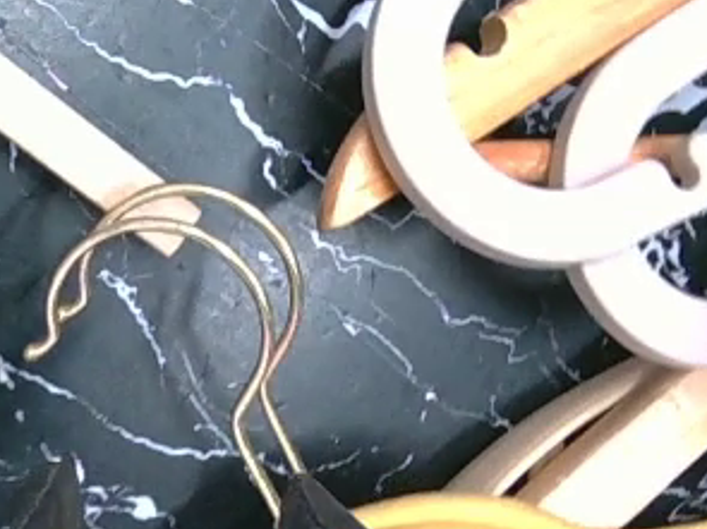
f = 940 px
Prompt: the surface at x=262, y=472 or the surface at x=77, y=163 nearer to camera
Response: surface at x=77, y=163

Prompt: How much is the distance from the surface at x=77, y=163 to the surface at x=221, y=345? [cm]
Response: 6.2

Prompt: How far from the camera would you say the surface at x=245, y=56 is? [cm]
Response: 22.2

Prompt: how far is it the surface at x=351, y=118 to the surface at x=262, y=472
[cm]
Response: 9.0

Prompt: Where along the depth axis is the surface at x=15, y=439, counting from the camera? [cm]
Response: 21.1

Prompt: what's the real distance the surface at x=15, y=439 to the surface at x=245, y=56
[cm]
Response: 10.5

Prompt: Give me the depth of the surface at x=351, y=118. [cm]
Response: 23.4

